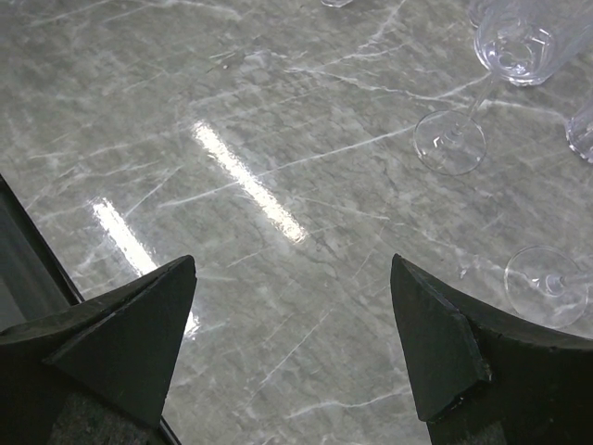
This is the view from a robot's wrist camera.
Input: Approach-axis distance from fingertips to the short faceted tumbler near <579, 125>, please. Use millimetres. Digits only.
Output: 237
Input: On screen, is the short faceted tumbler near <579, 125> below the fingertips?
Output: no
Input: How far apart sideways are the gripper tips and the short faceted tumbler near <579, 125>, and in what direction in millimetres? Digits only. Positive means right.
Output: 291
